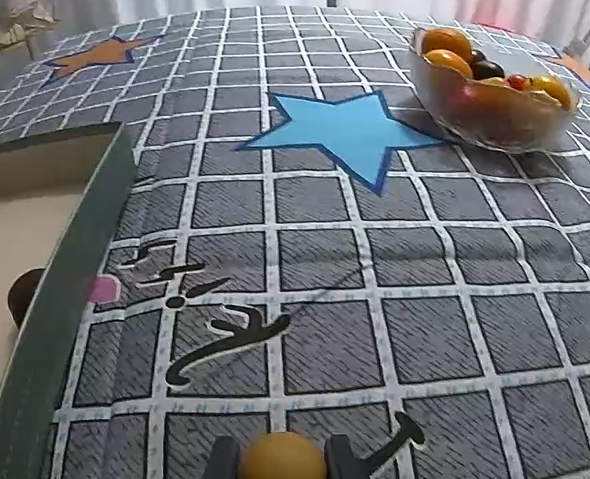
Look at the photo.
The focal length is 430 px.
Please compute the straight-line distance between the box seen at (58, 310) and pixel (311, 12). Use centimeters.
51.2 cm.

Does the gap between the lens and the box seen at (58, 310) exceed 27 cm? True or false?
False.

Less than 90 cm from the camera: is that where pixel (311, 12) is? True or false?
True.

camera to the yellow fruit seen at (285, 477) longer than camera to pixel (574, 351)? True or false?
False.

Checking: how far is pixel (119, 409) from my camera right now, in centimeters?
12.5 cm.

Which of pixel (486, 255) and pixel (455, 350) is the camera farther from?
Pixel (486, 255).

